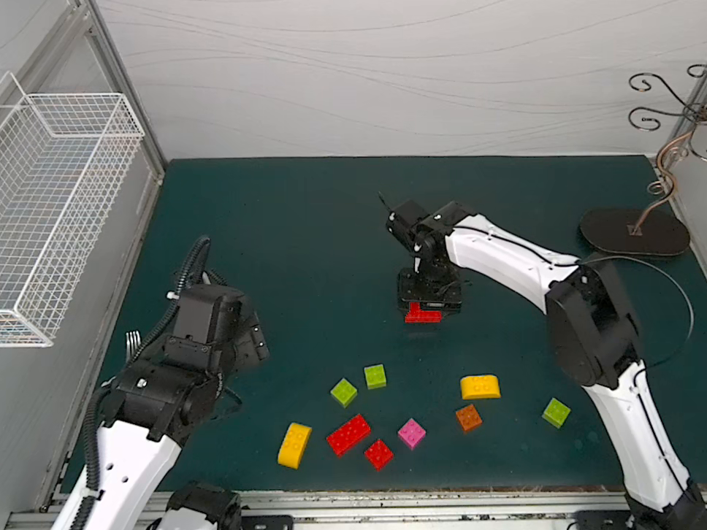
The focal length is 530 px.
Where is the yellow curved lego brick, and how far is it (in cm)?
(472, 386), 88.7 cm
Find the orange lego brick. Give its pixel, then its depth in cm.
(469, 417), 85.3 cm
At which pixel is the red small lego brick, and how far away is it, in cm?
(379, 454), 81.3 cm
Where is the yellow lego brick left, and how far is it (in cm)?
(297, 436), 83.2 cm
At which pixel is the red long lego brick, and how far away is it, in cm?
(345, 439), 82.6 cm
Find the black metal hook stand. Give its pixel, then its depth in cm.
(616, 230), 110.0 cm
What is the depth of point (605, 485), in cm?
80.4
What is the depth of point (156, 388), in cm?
50.4
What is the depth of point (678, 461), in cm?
65.7
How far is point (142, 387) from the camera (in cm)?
50.1
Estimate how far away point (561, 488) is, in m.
0.804
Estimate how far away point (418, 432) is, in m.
0.841
